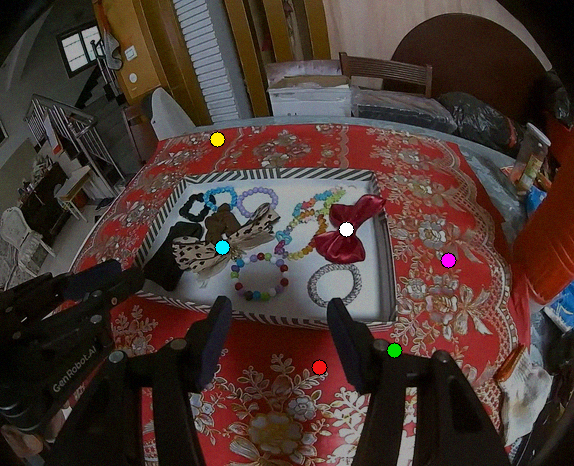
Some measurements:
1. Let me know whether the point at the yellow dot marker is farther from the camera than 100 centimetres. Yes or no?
No.
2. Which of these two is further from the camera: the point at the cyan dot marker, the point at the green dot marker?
The point at the cyan dot marker.
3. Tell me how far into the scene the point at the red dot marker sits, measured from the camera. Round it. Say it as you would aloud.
Nineteen centimetres.
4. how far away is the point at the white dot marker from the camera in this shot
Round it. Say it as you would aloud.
Twenty-six centimetres.
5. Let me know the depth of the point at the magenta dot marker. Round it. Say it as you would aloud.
Twenty-three centimetres.
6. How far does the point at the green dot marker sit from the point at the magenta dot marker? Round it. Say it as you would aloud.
Twenty-four centimetres.
